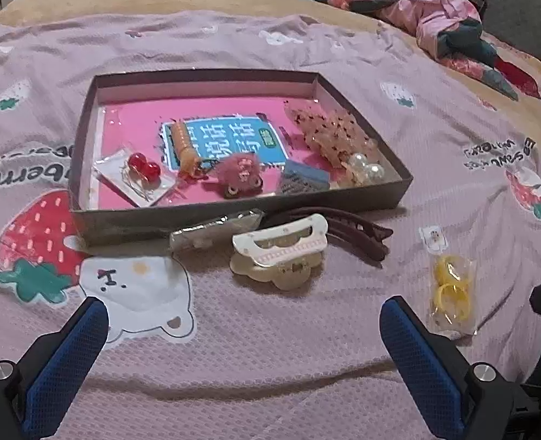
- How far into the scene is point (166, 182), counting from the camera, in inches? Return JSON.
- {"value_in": 11.0}
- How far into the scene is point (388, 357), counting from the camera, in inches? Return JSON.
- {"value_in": 8.3}
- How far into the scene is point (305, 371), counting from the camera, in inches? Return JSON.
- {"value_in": 7.8}
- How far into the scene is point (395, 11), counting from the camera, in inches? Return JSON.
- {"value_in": 38.8}
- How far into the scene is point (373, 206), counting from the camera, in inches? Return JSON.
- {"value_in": 12.2}
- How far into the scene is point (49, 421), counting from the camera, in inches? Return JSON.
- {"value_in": 2.3}
